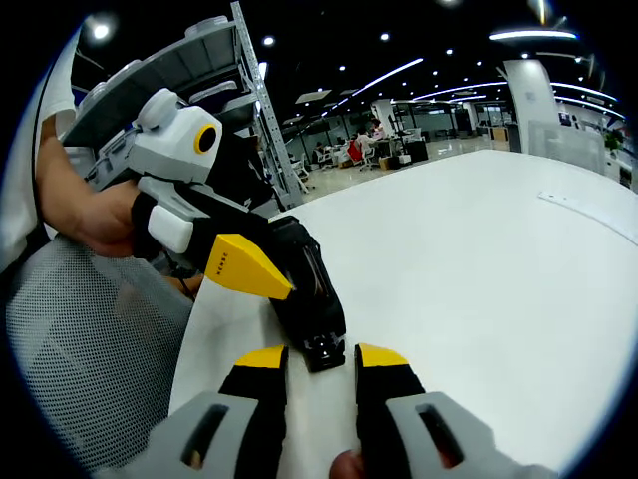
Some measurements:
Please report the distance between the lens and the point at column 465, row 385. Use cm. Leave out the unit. 8.2
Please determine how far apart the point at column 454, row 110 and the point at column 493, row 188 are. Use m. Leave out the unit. 7.052
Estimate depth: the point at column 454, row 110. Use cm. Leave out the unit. 457.0
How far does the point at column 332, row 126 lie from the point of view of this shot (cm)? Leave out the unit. 543.9
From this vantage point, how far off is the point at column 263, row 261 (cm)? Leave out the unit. 11.6
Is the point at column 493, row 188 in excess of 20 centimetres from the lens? Yep
